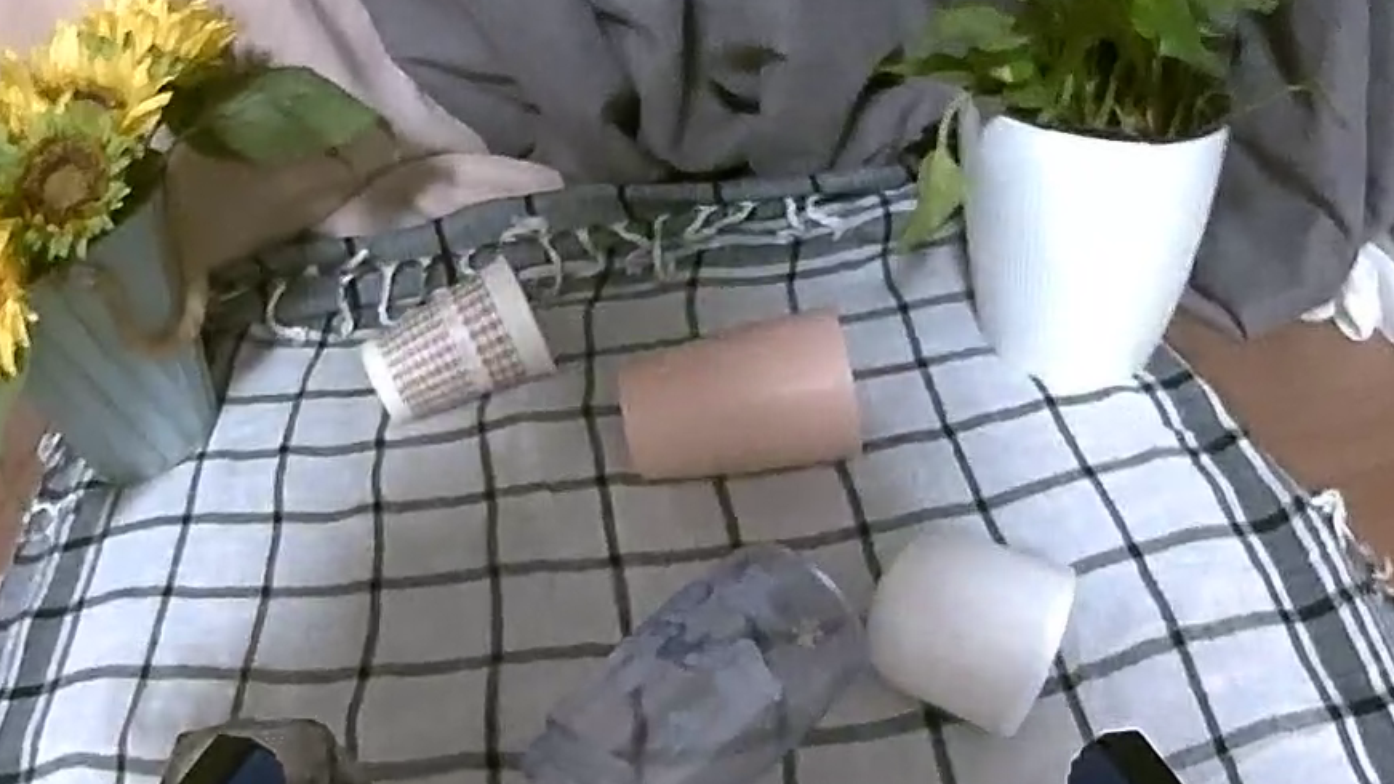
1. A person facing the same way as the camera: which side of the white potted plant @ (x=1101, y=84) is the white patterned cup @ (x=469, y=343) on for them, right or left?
Left.
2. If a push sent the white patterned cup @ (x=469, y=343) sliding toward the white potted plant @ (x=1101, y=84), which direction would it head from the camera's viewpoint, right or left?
Right.
